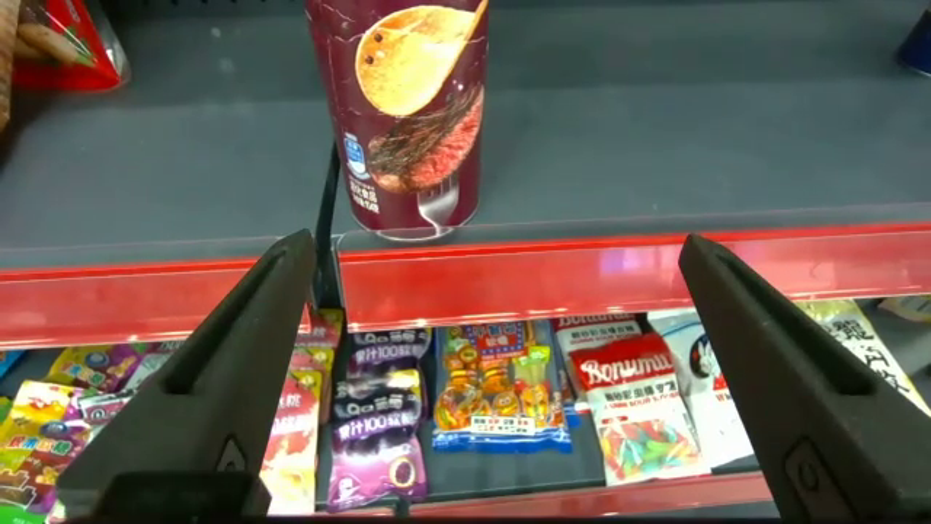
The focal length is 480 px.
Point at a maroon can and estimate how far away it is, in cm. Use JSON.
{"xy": [402, 48], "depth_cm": 15.3}
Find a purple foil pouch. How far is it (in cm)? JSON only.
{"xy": [380, 470], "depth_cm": 52.1}
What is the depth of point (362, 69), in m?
0.158
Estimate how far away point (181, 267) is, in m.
0.206
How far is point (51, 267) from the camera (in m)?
0.207
